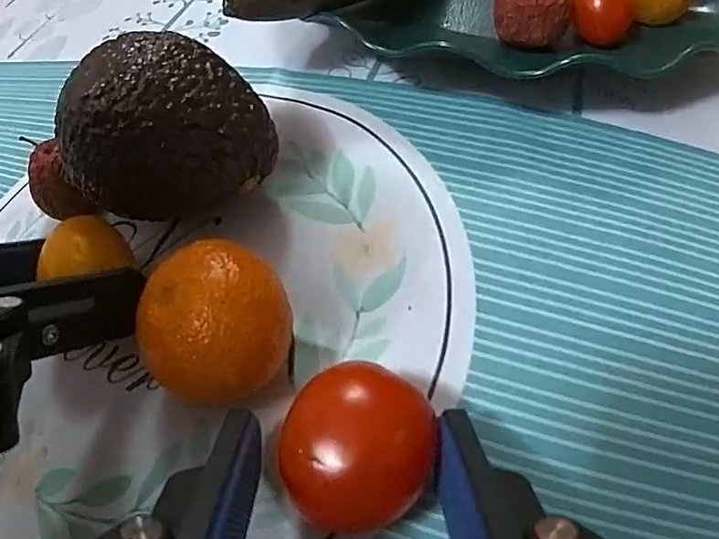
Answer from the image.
Is the mandarin near <215, 322> wider than what fits between fingers that open to 0.02 m? (Y/N) Y
Reply with right or left: which side of the red tomato near <358, 446> is the red bumpy fruit near <50, 181> on in the image? left
In camera terms, the target is the dark avocado near <161, 125>: what left/right, up/down and forward/back move should the red tomato near <358, 446> make to get there? Answer in m. left by 0.054 m / up by 0.075 m / forward by 0.040 m
To head to the dark avocado near <161, 125>, should the mandarin near <215, 322> move down or up in the image? up
With respect to the red tomato near <358, 446>, where is the white leaf-print plate near <379, 235> in depth from the camera: closer or farther? farther
